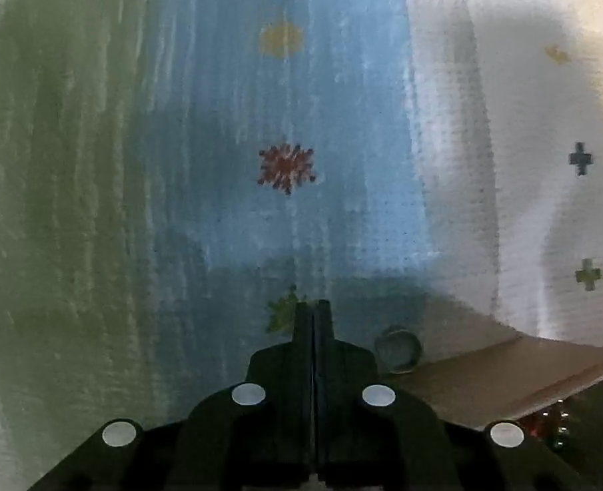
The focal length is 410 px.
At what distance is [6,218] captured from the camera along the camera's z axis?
14.4 centimetres

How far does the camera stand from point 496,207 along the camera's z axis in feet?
0.529

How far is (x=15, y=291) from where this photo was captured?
0.143 m

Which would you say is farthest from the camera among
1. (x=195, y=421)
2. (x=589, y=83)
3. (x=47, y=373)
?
(x=589, y=83)

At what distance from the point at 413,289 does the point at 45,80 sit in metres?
0.184

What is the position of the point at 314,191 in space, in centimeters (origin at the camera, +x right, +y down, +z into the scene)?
(0.5, -2.1, 15.8)

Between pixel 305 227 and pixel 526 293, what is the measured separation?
0.103 meters

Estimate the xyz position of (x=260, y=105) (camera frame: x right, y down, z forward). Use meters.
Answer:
(-0.017, -0.056, 0.156)

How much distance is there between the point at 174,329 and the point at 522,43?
0.204 meters

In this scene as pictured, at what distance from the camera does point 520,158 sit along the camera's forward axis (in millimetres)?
162

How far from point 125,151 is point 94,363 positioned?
86mm

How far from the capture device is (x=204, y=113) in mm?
154

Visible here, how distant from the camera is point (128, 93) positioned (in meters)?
0.151

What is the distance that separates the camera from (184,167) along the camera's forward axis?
15.3 cm

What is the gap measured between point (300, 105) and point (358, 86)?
0.087ft

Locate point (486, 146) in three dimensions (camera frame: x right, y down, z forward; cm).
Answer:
(8.0, -4.2, 16.1)

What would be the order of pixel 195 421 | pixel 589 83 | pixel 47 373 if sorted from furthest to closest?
pixel 589 83 → pixel 47 373 → pixel 195 421

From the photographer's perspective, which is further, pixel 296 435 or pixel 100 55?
pixel 100 55

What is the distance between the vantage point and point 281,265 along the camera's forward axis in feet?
0.514

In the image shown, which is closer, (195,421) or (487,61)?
(195,421)

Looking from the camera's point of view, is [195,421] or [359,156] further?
[359,156]

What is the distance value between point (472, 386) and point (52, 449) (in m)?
0.174

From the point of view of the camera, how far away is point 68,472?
0.185ft
